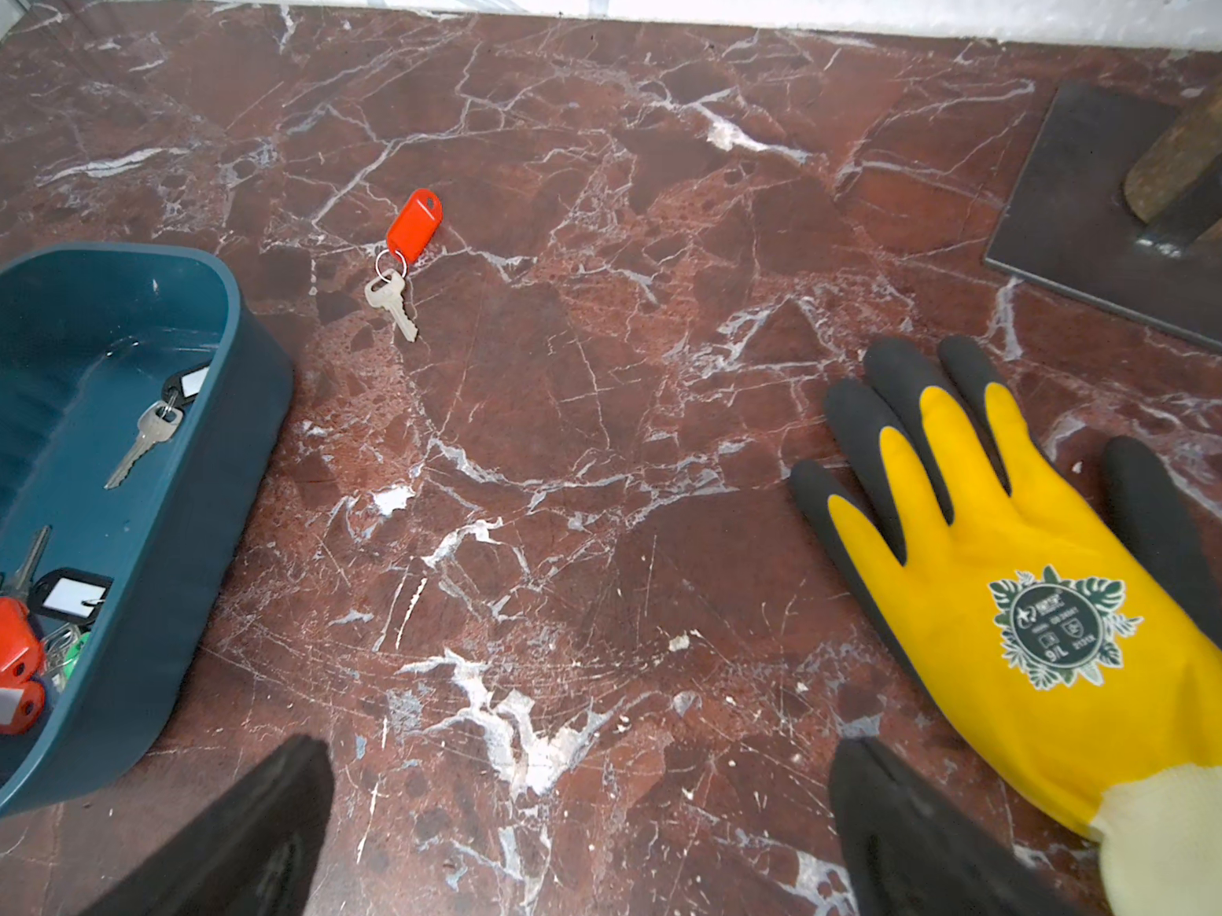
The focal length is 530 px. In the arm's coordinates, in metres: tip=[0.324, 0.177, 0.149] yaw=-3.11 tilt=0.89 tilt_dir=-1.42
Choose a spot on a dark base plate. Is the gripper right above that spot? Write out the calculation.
Dark base plate: pixel (1087, 216)
Where the gripper would land: (630, 731)
Offset right in the image ≈ 0.255 m
Offset up in the image ≈ 0.236 m
Image right, in the arm's axes = (cos(yaw), sin(yaw)) = (cos(-3.11), sin(-3.11)) = (-1.000, -0.032)
Image up, in the arm's axes = (-sin(yaw), cos(yaw)) = (0.032, -1.000)
Move = offset right · image right + offset up · image up = 0.255 · (-1.000, -0.032) + 0.236 · (0.032, -1.000) = (-0.247, -0.244) m
New position = tip + move = (0.324, 0.177) + (-0.247, -0.244) = (0.077, -0.067) m
Distance to move = √((-0.247)² + (-0.244)²) = 0.347 m
Lined up (within 0.02 m)? 0.347 ≥ 0.02, so no
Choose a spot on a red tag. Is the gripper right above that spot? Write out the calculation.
Red tag: pixel (410, 248)
Where the gripper would land: (630, 731)
Offset right in the image ≈ -0.127 m
Offset up in the image ≈ 0.250 m
Image right, in the arm's axes = (cos(yaw), sin(yaw)) = (cos(-3.11), sin(-3.11)) = (-1.000, -0.032)
Image up, in the arm's axes = (-sin(yaw), cos(yaw)) = (0.032, -1.000)
Move = offset right · image right + offset up · image up = -0.127 · (-1.000, -0.032) + 0.250 · (0.032, -1.000) = (0.135, -0.246) m
New position = tip + move = (0.324, 0.177) + (0.135, -0.246) = (0.459, -0.069) m
Distance to move = √(0.135² + (-0.246)²) = 0.281 m
Lined up (within 0.02 m)? 0.281 ≥ 0.02, so no
